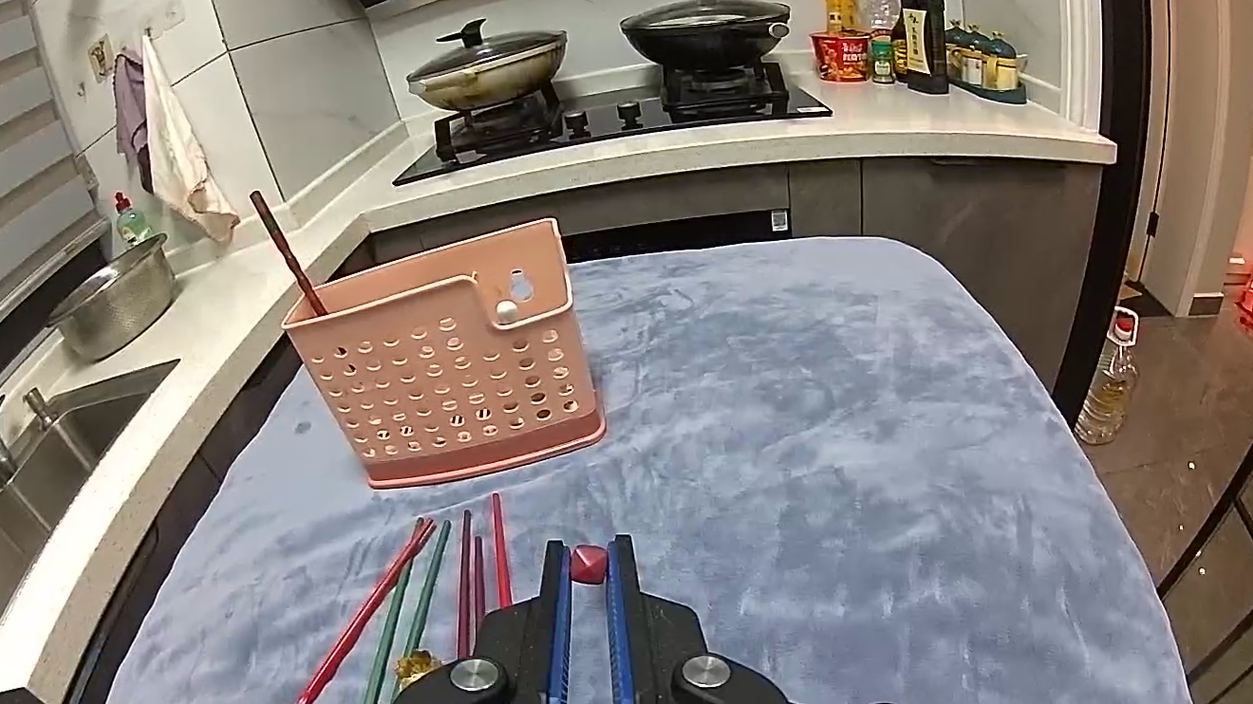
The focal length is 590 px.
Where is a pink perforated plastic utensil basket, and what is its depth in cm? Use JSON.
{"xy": [446, 361], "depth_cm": 36.3}
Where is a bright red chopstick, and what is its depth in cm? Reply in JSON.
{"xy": [346, 639], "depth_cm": 32.1}
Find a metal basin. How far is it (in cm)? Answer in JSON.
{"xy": [99, 413], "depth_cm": 64.7}
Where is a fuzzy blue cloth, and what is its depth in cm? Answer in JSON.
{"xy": [832, 459], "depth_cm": 34.4}
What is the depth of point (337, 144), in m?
1.04
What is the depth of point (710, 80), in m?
0.96
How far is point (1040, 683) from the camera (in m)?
0.20
